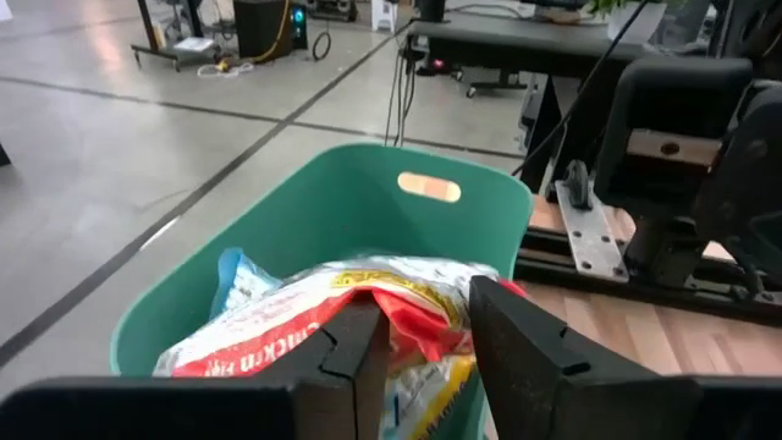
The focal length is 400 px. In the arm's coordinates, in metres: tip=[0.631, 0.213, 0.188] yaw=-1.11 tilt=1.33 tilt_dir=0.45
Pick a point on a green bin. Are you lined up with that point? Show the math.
Green bin: at (367, 209)
Going straight down, the gripper lands at: (431, 292)
Gap right in the image ≈ -0.033 m
Gap up in the image ≈ 0.253 m
Image right, in the arm's axes = (cos(yaw), sin(yaw)) = (cos(-1.11), sin(-1.11)) = (0.445, -0.896)
Image up, in the arm's axes = (-sin(yaw), cos(yaw)) = (0.896, 0.445)
Move = gap right × image right + gap up × image up = -0.033 × (0.445, -0.896) + 0.253 × (0.896, 0.445) = (0.212, 0.142) m
Goal = tip + move = (0.631, 0.213) + (0.212, 0.142) = (0.843, 0.355) m
Distance to move = √(0.212² + 0.142²) = 0.255 m
Lined up (within 0.02 m)? 0.255 ≥ 0.02, so no
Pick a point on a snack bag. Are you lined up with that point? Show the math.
Snack bag: at (308, 304)
Going straight down, the gripper lands at: (431, 292)
Gap right in the image ≈ -0.031 m
Gap up in the image ≈ -0.011 m
Image right, in the arm's axes = (cos(yaw), sin(yaw)) = (cos(-1.11), sin(-1.11)) = (0.445, -0.896)
Image up, in the arm's axes = (-sin(yaw), cos(yaw)) = (0.896, 0.445)
Move = gap right × image right + gap up × image up = -0.031 × (0.445, -0.896) + (-0.011) × (0.896, 0.445) = (-0.024, 0.023) m
Goal = tip + move = (0.631, 0.213) + (-0.024, 0.023) = (0.607, 0.236) m
Distance to move = √((-0.024)² + 0.023²) = 0.033 m
Lined up (within 0.02 m)? 0.033 ≥ 0.02, so no
